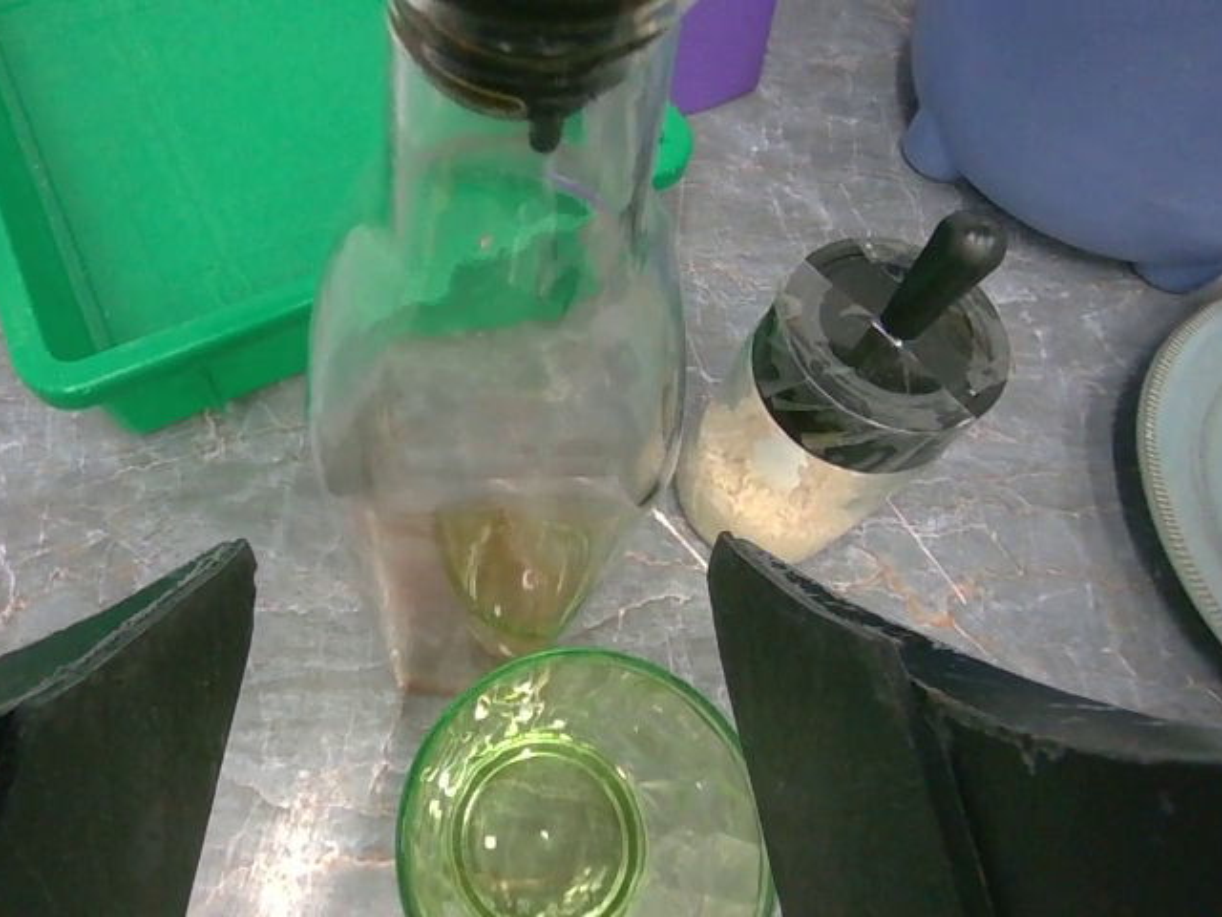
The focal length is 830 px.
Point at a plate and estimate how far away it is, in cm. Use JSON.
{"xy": [1215, 400], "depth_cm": 32.5}
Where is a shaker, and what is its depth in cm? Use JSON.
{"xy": [871, 367], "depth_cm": 20.7}
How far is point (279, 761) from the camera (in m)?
0.264
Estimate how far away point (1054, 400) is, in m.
0.338
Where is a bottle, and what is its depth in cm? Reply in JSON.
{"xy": [495, 377], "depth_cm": 10.2}
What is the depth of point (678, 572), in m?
0.298
